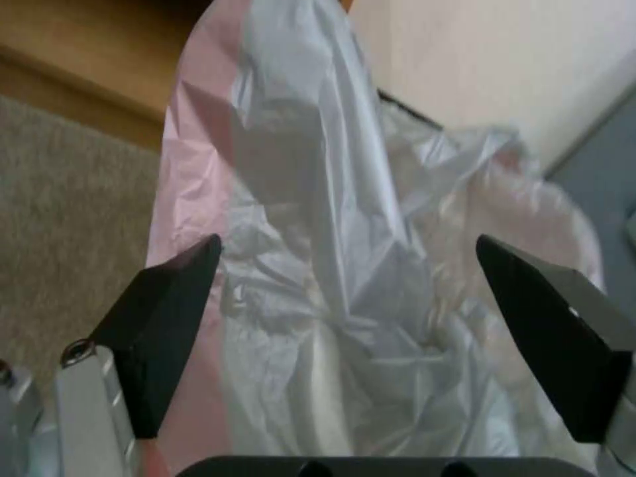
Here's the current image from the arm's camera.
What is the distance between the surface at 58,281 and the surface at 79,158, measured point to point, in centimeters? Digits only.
12.5

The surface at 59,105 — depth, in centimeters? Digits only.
39.2

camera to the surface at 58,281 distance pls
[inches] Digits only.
13.2

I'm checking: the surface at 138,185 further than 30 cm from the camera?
yes

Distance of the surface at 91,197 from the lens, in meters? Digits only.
0.383

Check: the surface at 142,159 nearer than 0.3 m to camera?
no

